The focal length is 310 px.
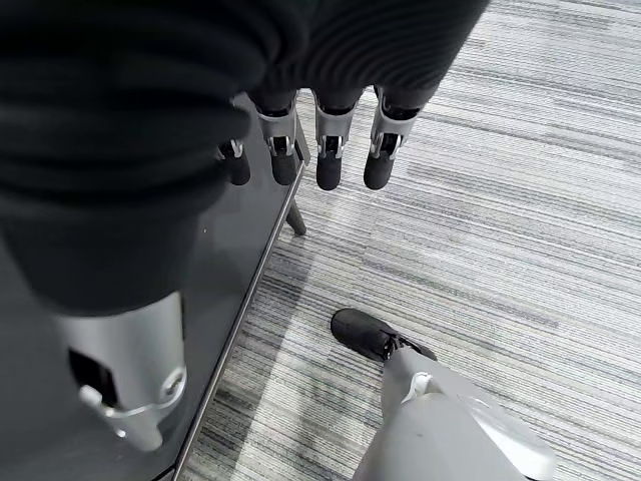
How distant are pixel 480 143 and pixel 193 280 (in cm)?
60.5

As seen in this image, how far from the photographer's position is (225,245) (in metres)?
0.276

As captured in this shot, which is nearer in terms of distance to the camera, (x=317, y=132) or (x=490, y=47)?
(x=317, y=132)

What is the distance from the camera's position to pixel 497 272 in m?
0.548

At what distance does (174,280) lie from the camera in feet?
0.214

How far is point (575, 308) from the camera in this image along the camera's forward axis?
0.513m

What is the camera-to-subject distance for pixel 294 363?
1.855ft

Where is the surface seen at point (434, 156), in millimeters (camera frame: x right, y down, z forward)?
(252, -191, 623)

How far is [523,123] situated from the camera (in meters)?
0.607

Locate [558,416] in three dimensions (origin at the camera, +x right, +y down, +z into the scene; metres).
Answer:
(0.385, 0.248, 0.480)

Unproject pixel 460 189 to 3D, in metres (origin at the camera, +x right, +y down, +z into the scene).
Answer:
(0.290, -0.121, 0.596)

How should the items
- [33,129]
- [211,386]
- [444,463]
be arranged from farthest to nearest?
1. [211,386]
2. [444,463]
3. [33,129]

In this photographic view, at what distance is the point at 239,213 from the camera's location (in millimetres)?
284

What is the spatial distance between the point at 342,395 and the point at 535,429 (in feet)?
0.969

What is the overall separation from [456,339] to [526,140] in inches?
15.62

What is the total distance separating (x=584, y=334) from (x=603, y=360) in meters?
0.045

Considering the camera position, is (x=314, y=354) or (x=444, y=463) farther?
(x=314, y=354)

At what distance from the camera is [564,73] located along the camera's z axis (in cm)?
61.6

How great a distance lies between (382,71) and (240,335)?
0.580 m

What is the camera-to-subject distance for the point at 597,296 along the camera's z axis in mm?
512

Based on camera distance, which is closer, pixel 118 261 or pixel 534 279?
pixel 118 261

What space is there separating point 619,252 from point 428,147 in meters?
0.363

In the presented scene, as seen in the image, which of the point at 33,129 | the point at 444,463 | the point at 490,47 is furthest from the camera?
the point at 490,47
